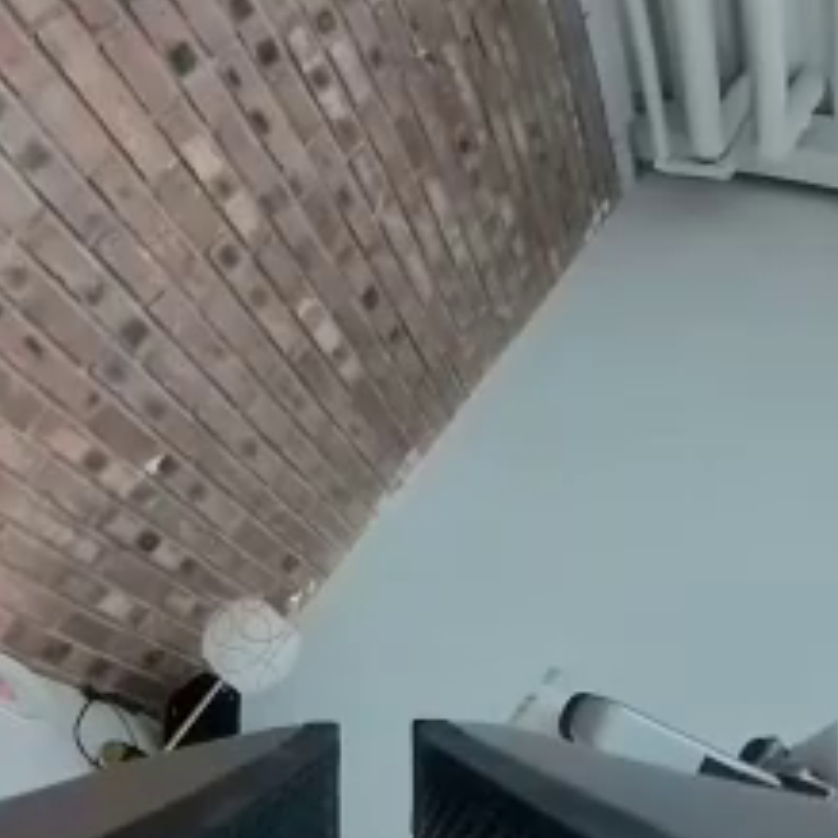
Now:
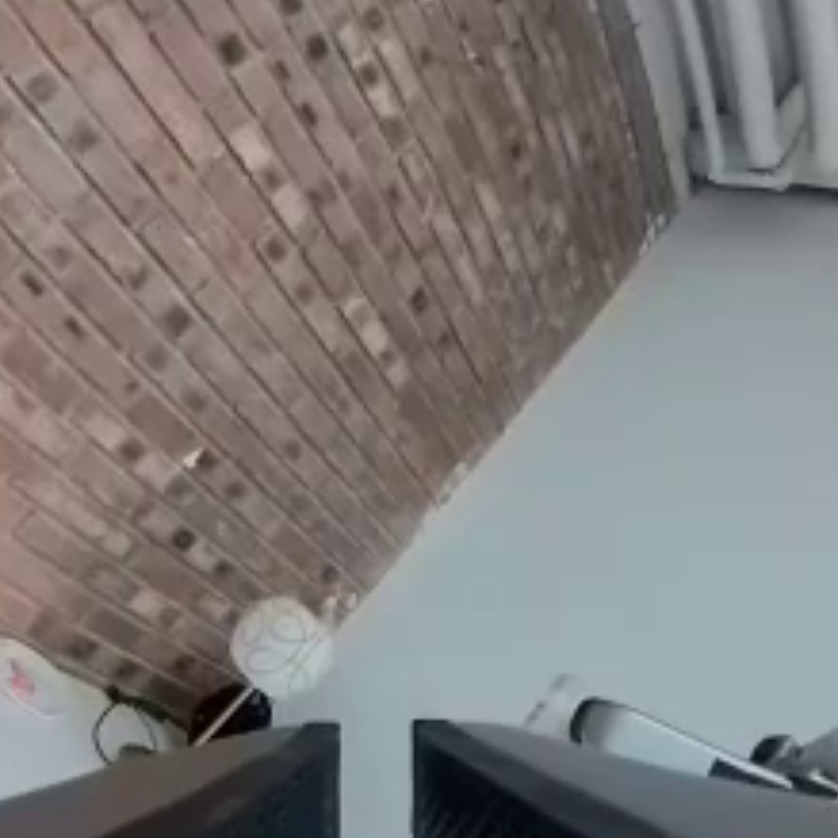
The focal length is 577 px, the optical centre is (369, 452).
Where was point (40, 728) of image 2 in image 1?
[23, 733]
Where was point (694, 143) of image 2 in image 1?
[639, 129]
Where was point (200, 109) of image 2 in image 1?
[151, 120]
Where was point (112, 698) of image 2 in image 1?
[88, 696]
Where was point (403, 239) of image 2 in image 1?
[354, 238]
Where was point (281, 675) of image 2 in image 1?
[251, 672]
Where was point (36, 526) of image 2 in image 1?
[6, 539]
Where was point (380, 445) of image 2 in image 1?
[334, 438]
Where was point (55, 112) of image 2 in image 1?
[5, 131]
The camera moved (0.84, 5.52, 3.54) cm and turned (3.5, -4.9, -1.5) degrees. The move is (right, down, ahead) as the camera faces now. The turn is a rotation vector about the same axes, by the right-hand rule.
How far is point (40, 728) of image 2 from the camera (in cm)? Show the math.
In image 1: (23, 733)
Lens distortion: too large to triangulate
Depth by eye ≈ 68.9 cm
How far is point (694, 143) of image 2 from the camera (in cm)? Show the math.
In image 1: (639, 129)
Lens distortion: too large to triangulate
Depth by eye ≈ 143.9 cm
